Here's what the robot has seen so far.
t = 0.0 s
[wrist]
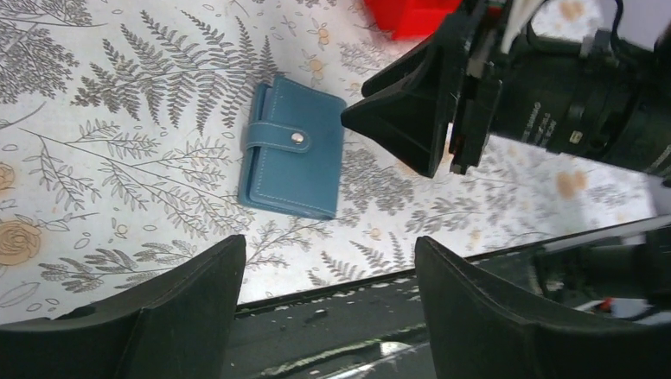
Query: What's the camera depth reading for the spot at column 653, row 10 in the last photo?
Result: roughly 0.625 meters
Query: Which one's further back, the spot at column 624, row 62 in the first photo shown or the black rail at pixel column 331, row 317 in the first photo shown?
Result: the black rail at pixel column 331, row 317 in the first photo shown
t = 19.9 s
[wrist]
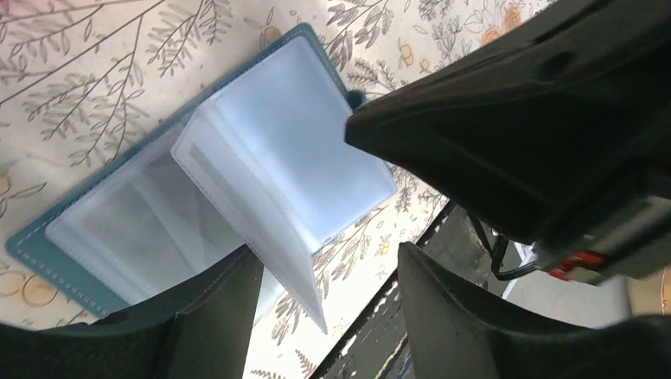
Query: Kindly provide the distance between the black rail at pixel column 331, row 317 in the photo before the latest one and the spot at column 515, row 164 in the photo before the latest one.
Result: roughly 0.302 meters
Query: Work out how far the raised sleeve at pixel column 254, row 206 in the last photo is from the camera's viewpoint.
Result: roughly 0.148 meters
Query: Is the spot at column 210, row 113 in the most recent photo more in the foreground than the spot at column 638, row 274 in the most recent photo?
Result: no
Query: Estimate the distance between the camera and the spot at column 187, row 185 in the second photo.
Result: roughly 0.161 meters
